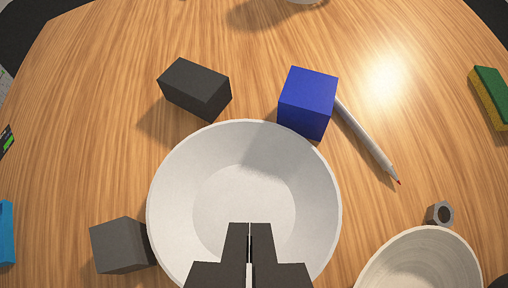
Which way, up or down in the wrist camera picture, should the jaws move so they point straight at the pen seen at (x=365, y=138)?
up
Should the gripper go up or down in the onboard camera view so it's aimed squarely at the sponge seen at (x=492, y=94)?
up
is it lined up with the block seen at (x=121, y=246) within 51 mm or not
no
